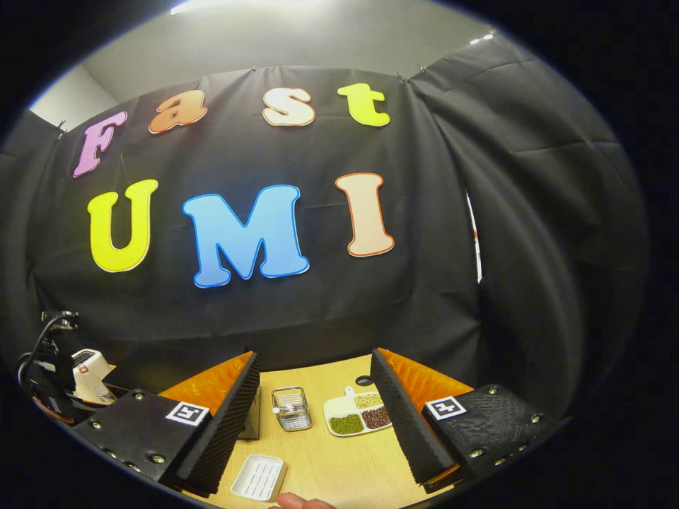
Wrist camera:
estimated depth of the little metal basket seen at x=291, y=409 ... 36.7 centimeters
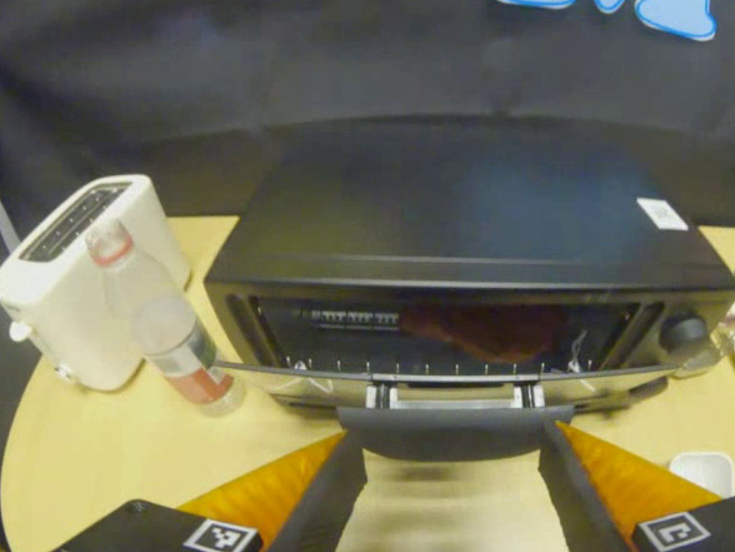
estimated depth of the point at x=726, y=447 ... 21.9 centimeters
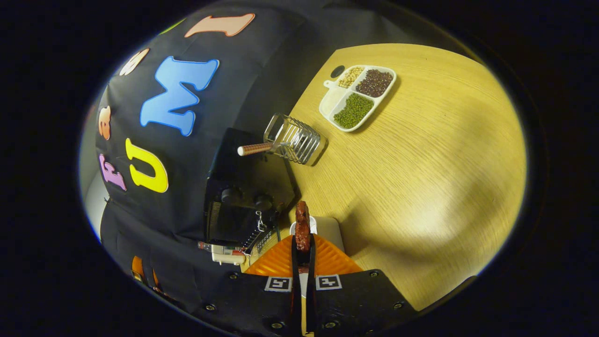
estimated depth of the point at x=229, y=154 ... 28.4 centimeters
